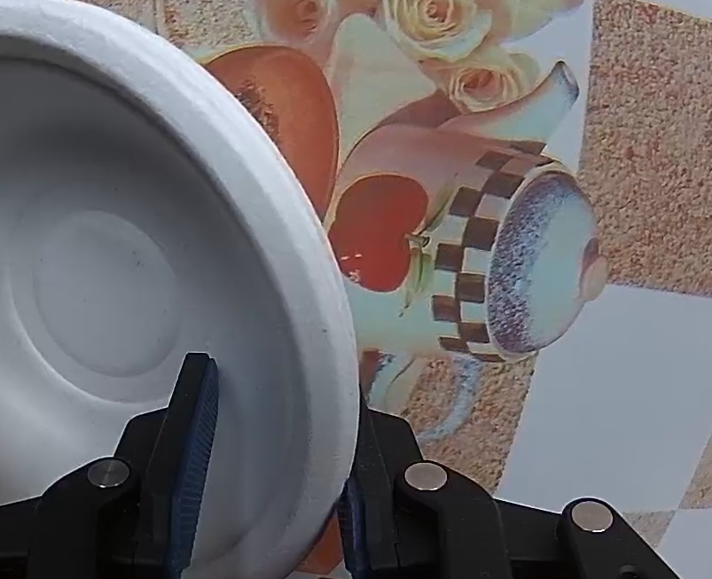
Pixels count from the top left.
distance from the point at [643, 343] to the point at [123, 388]? In cm, please. Leave out the unit. 15.0
what is distance of the point at [673, 493] to the camera
In cm, please. Leave out the unit. 16.3
How much distance separates the camera from the point at [123, 388]? In cm, please. Leave out the unit. 14.3
What's the distance to the point at [643, 343] from the camera position? In cm, please. Leave out the unit. 14.7
Please report the distance between the lens and the point at [129, 157]. In cm, please. Leave out the unit. 11.1
What's the depth to the point at [604, 277]? In cm, please. Leave out the unit. 14.2
Estimate depth: the point at [496, 371]. In cm, please. Leave out the unit. 15.3
What depth would a depth sensor at the camera report for the point at [661, 279]? In cm, please. Leave out the unit. 14.1
